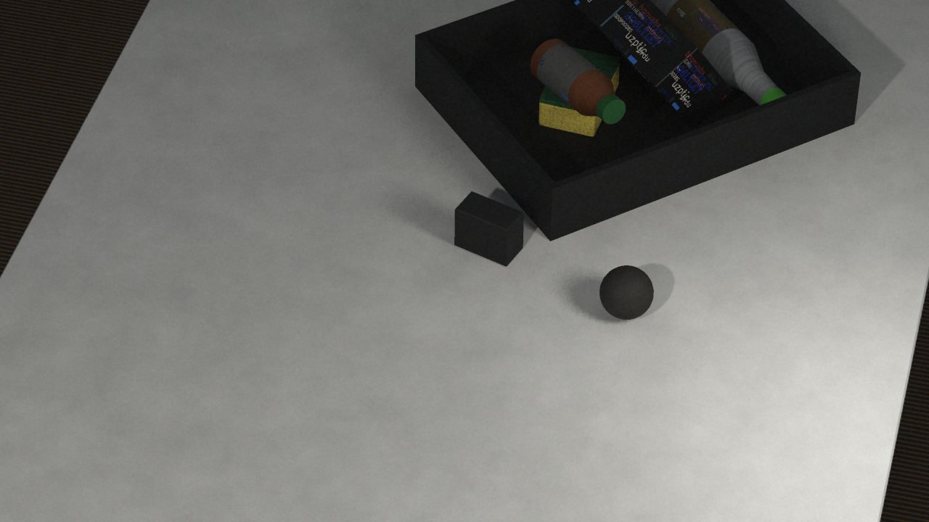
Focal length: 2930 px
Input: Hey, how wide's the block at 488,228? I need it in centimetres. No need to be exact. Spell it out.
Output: eight centimetres
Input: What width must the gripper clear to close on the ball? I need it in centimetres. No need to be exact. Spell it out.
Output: five centimetres
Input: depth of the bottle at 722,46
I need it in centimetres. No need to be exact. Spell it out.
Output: three hundred thirty-one centimetres
